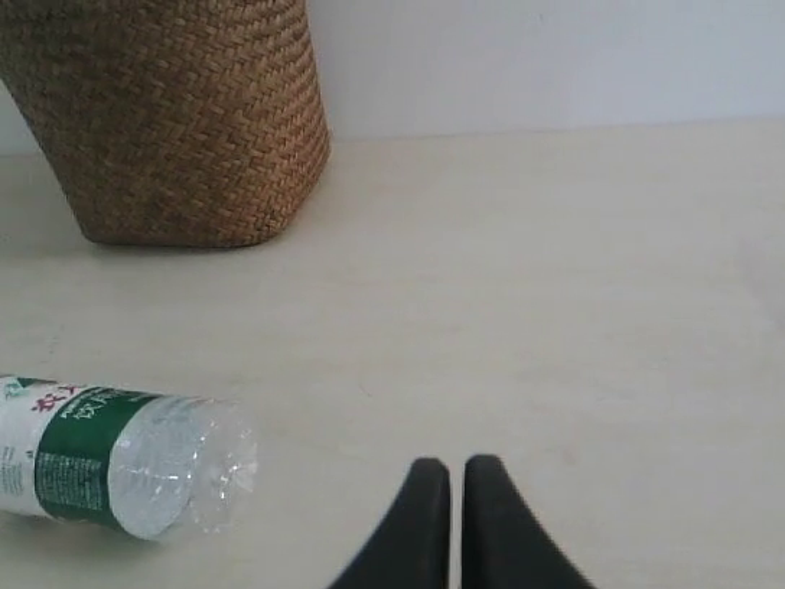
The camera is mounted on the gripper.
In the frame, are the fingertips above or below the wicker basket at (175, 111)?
below
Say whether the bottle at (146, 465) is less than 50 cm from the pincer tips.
yes
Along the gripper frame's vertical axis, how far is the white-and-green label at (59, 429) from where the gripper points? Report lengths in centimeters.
down 7.2 cm
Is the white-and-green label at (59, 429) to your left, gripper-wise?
yes
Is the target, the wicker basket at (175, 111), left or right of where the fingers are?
left
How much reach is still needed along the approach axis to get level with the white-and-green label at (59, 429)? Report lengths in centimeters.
15.7 cm
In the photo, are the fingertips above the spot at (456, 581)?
yes
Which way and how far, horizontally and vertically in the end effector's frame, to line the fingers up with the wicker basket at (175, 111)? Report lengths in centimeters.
left 17.6 cm, then up 3.6 cm
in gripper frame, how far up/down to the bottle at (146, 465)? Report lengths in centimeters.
down 8.6 cm
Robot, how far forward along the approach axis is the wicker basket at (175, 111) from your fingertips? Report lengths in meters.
0.374 m
